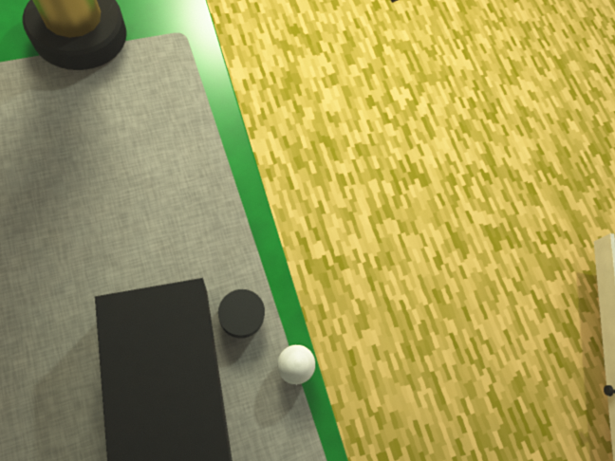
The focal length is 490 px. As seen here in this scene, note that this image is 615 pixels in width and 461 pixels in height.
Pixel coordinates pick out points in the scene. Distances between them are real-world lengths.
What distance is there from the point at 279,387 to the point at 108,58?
1.487ft

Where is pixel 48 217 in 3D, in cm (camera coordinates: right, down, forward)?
(-28.8, -1.4, 56.2)

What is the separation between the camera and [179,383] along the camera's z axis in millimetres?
462

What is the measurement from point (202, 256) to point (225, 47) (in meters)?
1.21

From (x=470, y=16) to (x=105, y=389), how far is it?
70.48 inches

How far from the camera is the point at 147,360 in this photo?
46.5 centimetres

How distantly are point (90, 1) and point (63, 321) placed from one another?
14.36 inches

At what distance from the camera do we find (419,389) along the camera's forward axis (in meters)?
1.31

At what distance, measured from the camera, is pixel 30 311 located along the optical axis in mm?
527

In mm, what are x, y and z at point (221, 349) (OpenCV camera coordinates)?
(-92, 128, 536)

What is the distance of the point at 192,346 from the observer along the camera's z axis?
47.4cm

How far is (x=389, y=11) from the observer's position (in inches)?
68.35

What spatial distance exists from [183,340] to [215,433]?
0.09 metres

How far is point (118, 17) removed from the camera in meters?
0.62

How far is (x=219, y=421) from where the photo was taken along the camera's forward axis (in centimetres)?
45.5

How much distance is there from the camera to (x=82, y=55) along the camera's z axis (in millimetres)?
603

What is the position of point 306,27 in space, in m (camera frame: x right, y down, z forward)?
(-0.004, -0.687, 1.667)

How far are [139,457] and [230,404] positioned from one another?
0.347 ft
